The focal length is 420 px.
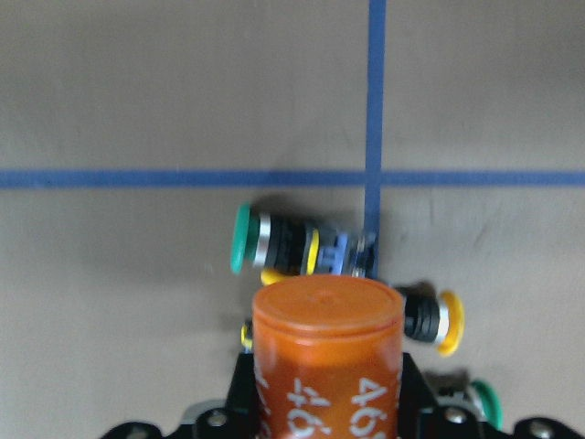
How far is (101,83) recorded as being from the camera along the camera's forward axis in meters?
0.232

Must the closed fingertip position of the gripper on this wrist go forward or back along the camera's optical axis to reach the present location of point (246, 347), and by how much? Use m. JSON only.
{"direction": "forward", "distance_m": 0.094}

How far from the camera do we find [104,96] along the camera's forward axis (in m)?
0.233

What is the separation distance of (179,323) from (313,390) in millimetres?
161

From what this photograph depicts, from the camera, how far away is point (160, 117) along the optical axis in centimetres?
23.9

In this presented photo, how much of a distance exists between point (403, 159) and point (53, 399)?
10.17 inches

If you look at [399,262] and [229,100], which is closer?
[229,100]

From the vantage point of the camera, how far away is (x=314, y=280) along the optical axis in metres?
0.149

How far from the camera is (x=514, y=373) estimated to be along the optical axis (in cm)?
29.9

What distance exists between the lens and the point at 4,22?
22.0 centimetres

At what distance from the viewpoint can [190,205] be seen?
0.249m

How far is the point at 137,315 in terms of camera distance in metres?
0.254

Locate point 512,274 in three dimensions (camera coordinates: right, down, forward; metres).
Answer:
(0.146, 0.038, 0.286)

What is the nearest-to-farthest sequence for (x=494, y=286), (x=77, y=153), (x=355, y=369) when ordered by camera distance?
(x=355, y=369) → (x=77, y=153) → (x=494, y=286)

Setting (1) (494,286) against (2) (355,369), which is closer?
(2) (355,369)

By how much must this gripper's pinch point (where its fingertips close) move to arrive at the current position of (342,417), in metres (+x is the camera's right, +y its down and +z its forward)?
(0.001, -0.003, -0.042)

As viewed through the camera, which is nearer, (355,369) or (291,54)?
(355,369)

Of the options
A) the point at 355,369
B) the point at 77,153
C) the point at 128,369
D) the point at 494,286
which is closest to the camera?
the point at 355,369

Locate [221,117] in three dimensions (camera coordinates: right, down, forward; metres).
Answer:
(-0.043, -0.058, 0.243)

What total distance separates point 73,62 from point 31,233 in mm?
98

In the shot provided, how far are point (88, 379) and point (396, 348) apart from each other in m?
0.211

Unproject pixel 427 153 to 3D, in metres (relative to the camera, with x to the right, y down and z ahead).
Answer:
(0.082, -0.041, 0.264)

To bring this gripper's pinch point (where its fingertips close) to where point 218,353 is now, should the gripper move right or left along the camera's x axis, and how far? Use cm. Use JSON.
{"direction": "left", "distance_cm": 6.0}

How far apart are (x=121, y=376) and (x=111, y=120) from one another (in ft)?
0.502

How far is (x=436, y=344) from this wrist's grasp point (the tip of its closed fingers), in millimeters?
123

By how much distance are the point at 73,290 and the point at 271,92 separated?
0.163 meters

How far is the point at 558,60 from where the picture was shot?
0.874ft
